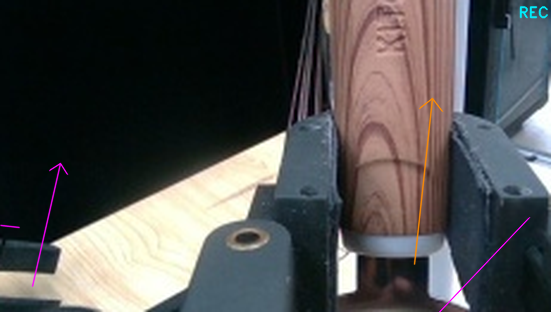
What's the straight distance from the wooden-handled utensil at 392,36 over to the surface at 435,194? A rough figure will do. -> About 3cm
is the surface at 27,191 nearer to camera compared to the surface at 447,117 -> No
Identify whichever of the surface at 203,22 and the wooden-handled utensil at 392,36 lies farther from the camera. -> The surface at 203,22
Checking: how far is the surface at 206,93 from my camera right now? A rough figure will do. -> About 139cm
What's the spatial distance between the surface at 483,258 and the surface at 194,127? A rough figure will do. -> About 134cm
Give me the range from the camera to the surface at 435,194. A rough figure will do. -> About 10cm
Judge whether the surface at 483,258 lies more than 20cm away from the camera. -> No
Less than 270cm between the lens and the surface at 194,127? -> Yes
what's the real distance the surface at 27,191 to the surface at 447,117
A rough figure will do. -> About 122cm
